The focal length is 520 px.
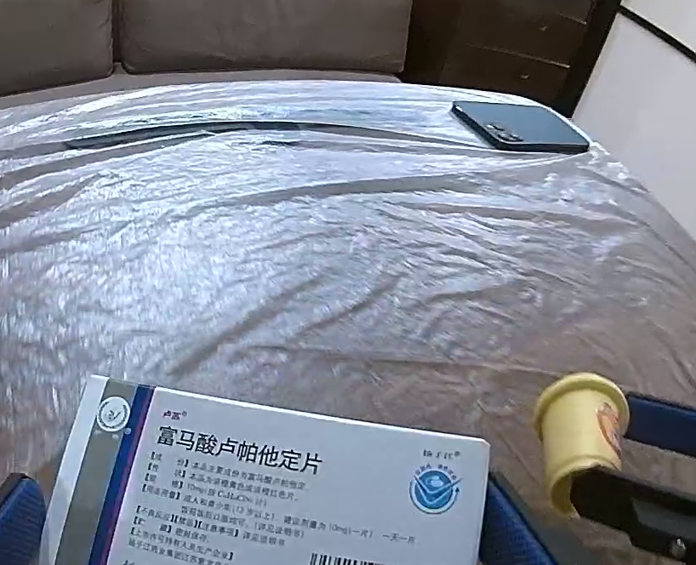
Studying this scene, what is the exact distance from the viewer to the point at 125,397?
109mm

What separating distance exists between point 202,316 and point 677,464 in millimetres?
267

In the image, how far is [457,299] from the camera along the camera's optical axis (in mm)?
278

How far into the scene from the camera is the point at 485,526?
10.4cm

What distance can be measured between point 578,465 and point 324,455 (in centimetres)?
8.7

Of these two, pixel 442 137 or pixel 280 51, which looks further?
pixel 280 51

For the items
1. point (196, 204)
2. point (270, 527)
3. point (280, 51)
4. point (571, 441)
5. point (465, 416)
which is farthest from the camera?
point (280, 51)

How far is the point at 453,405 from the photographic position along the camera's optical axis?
8.93 inches

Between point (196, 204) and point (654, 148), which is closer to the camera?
point (196, 204)

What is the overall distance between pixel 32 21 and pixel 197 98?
125.2 centimetres

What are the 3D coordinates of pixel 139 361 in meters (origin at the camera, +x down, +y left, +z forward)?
(0.032, 0.086, 0.202)

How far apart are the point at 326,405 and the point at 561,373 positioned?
5.24 inches

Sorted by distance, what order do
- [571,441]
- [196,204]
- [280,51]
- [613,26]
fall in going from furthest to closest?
[280,51] > [613,26] > [196,204] > [571,441]

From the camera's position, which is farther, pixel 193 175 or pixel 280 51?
pixel 280 51

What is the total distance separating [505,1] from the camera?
1.817 meters

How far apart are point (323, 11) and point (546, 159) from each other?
4.758 feet

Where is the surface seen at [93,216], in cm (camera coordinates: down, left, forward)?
(-3.8, 13.6, 25.7)

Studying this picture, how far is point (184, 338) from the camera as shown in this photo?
216 millimetres

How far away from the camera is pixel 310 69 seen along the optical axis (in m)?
1.726

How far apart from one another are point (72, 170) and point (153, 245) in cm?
9.0

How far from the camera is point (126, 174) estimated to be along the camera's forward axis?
0.289 metres

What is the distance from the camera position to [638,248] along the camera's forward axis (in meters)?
0.388

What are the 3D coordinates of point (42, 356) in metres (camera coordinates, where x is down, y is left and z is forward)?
(0.029, 0.126, 0.189)
